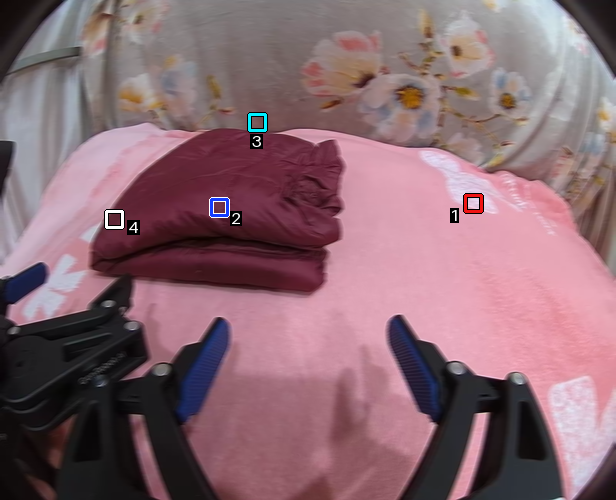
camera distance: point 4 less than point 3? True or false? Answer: true
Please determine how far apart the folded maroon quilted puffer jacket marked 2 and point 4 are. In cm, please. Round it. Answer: 13
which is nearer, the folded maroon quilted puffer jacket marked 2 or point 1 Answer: folded maroon quilted puffer jacket marked 2
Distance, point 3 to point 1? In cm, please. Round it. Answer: 52
